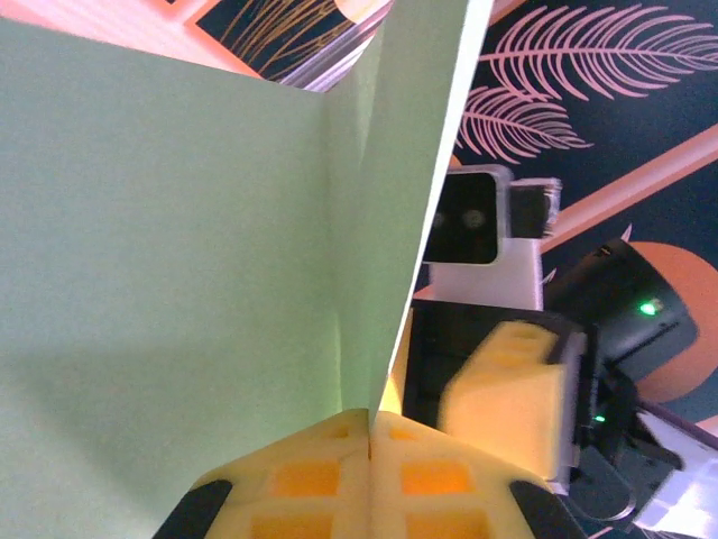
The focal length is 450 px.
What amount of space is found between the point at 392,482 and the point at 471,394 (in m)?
0.06

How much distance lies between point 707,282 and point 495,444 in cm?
65.7

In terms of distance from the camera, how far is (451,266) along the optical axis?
8.05 inches

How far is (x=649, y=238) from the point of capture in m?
0.63

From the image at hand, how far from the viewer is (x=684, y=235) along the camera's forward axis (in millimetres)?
613

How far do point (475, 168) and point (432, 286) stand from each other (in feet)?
0.19

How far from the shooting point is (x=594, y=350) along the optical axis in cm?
18.1

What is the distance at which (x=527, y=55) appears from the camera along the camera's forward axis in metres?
0.68

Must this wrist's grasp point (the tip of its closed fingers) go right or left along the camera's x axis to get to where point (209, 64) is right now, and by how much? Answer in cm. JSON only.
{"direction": "left", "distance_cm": 21.7}

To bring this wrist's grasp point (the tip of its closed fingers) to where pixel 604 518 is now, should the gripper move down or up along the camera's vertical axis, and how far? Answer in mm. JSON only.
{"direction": "down", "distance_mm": 101}

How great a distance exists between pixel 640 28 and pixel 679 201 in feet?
0.84

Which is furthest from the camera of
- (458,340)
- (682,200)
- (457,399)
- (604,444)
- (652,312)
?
(682,200)

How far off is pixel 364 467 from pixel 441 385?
0.14 meters

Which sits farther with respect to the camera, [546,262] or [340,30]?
[340,30]

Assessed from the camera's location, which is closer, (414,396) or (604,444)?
(414,396)

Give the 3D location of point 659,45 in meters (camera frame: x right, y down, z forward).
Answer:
(0.428, -0.321, 0.623)

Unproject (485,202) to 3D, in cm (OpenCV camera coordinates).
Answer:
(5.5, -3.0, 19.0)

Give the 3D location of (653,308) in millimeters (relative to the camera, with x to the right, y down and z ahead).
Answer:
(153, 19, 227)

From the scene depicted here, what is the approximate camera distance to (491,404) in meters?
0.12

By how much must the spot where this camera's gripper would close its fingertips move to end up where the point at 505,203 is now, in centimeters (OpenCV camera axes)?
(6.1, -6.3, 9.3)

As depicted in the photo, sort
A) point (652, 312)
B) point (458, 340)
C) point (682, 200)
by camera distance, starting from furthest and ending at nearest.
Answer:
point (682, 200), point (652, 312), point (458, 340)

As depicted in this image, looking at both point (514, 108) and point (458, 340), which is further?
point (514, 108)

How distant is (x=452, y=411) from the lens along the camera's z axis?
0.12 m

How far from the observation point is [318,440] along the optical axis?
0.253 ft

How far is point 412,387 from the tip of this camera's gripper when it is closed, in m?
0.11

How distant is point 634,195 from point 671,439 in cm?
45.9

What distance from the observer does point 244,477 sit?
0.07 metres
